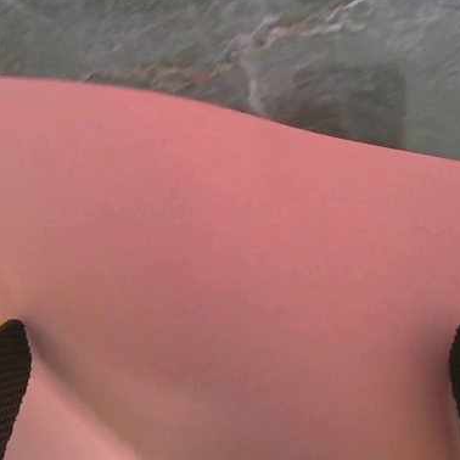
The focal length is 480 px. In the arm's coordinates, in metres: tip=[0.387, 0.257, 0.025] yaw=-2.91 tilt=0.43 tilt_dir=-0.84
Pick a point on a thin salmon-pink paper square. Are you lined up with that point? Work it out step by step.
Thin salmon-pink paper square: pixel (183, 242)
Going straight down, the gripper lands at: (245, 328)
Error right in the picture ≈ -0.013 m
Error up in the picture ≈ 0.018 m
Picture right, in the arm's axes = (cos(yaw), sin(yaw)) = (cos(-2.91), sin(-2.91)) = (-0.973, -0.230)
Picture up, in the arm's axes = (-sin(yaw), cos(yaw)) = (0.230, -0.973)
Move = error right × picture right + error up × picture up = -0.013 × (-0.973, -0.230) + 0.018 × (0.230, -0.973) = (0.017, -0.015) m
New position = tip + move = (0.387, 0.257) + (0.017, -0.015) = (0.404, 0.242) m
Distance to move = √(0.017² + (-0.015)²) = 0.023 m
Lined up (within 0.02 m)? 0.023 ≥ 0.02, so no
